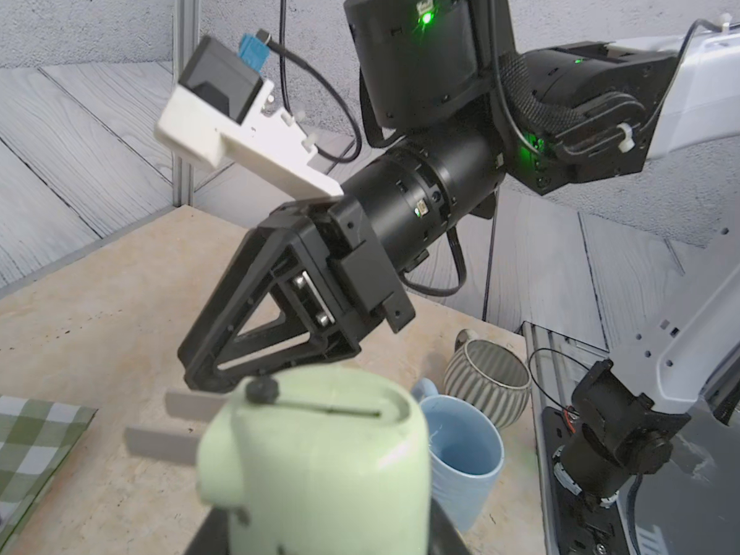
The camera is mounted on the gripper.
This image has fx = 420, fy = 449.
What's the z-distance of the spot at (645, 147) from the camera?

24.4 cm

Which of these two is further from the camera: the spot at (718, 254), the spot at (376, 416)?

the spot at (718, 254)

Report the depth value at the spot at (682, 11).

57.5 cm

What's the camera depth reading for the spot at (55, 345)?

43.9 cm

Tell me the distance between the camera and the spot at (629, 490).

53.2 cm

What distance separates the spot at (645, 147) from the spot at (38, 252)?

68.0 cm

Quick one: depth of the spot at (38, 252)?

52.9 cm

